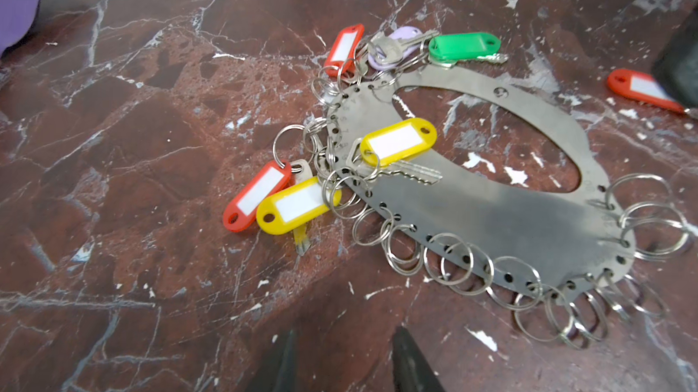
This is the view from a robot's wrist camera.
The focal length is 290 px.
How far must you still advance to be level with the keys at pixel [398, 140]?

4.0 inches.

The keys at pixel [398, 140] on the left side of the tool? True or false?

False.

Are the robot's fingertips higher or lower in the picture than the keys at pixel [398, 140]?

Lower.

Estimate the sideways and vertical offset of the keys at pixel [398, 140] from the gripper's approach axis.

1.3 inches right, then 1.2 inches up.

